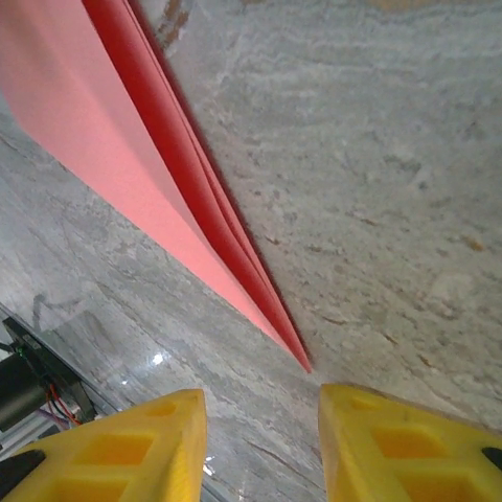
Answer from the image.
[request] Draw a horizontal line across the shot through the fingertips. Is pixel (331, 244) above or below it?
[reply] above
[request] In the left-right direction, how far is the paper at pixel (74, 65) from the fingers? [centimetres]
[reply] left by 4.9 cm
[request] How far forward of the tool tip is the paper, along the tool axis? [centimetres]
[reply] approximately 4.8 cm
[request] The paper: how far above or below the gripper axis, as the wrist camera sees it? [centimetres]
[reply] up by 7.1 cm
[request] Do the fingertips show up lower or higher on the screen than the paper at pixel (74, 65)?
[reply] lower
